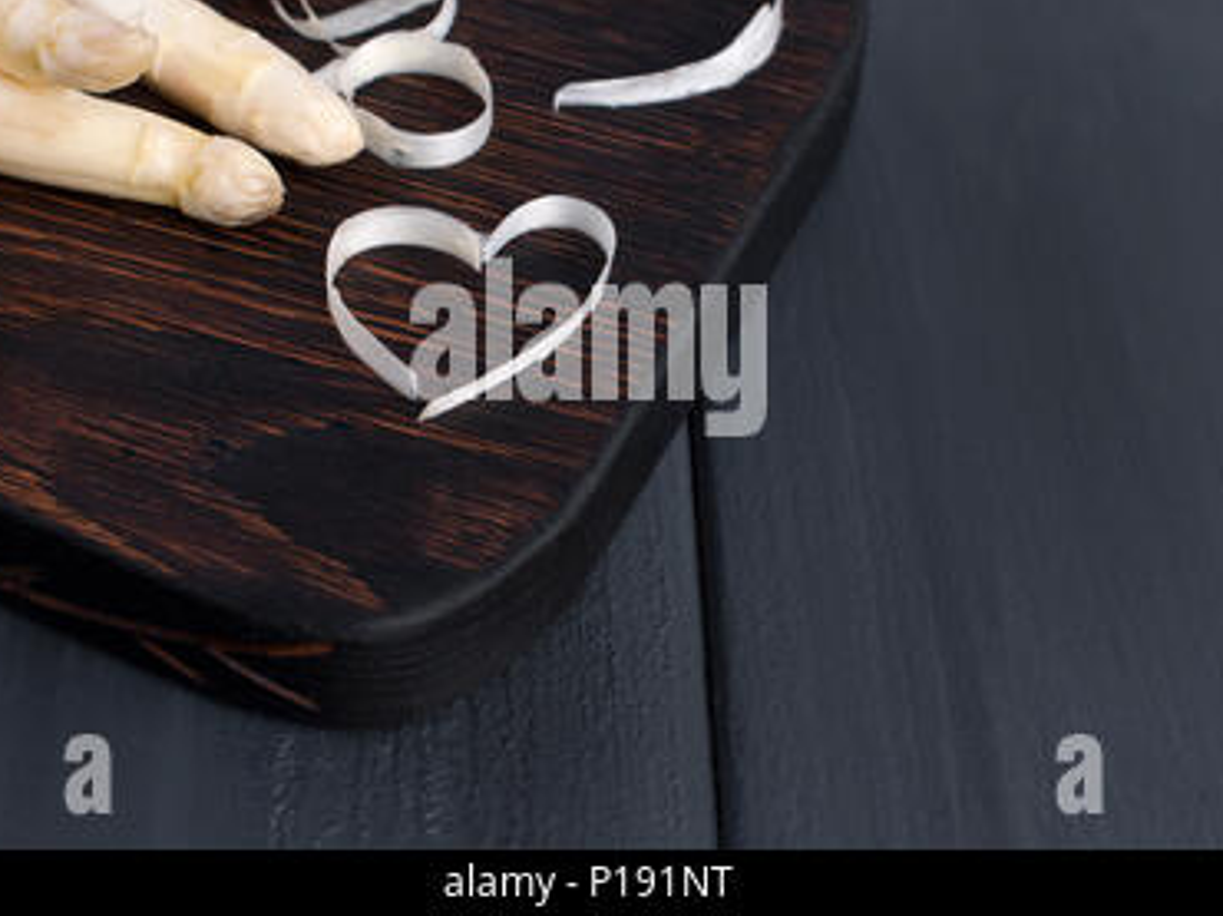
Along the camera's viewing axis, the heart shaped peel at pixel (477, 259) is 62.4 cm out.
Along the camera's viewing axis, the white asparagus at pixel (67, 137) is 62.3 cm out.
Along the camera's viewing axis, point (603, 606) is 61.1 cm out.
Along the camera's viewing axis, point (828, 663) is 60.3 cm out.
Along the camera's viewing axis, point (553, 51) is 67.6 cm out.
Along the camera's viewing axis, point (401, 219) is 62.8 cm out.
